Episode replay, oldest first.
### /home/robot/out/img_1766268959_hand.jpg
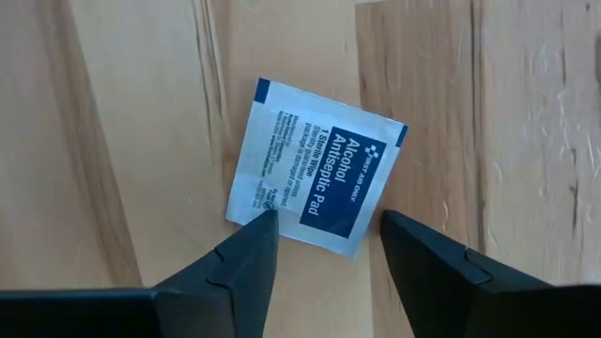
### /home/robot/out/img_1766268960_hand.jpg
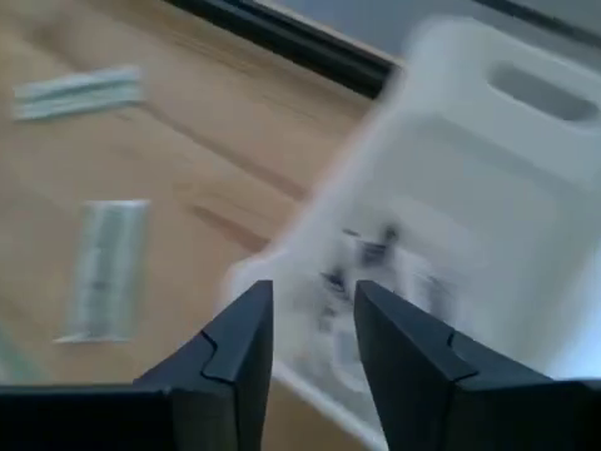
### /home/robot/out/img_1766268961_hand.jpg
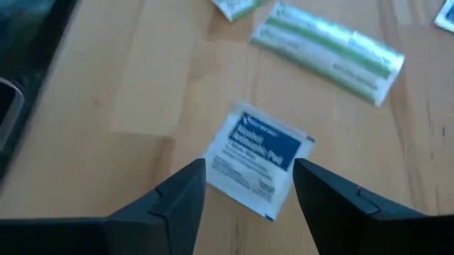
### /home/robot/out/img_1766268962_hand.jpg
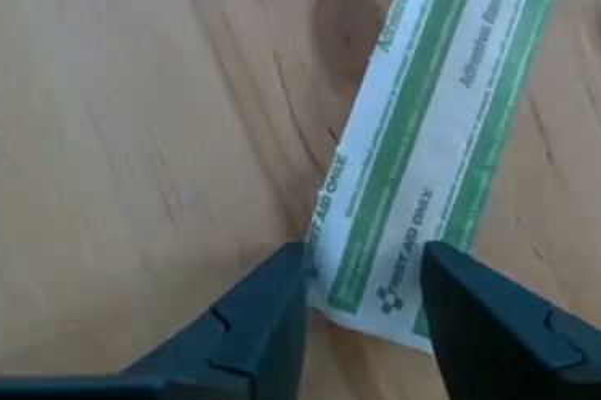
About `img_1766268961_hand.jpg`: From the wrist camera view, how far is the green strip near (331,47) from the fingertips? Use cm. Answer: The green strip near (331,47) lies roughly 9.2 cm from the fingertips.
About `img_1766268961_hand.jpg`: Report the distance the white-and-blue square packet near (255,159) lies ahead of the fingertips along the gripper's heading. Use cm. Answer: For the fingertips to be even with the white-and-blue square packet near (255,159), the arm must advance 1.3 cm.
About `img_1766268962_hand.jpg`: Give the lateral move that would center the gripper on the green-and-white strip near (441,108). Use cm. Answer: The lateral shift required before the jaws line up with the green-and-white strip near (441,108) is 1.3 cm to the right.
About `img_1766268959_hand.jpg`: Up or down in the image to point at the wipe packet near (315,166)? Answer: To be aimed dead at the wipe packet near (315,166), I should move in my camera view up.
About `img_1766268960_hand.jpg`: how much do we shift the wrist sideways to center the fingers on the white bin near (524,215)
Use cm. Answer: The left/right displacement of the white bin near (524,215) relative to the tool tip is 13.4 cm to the right.
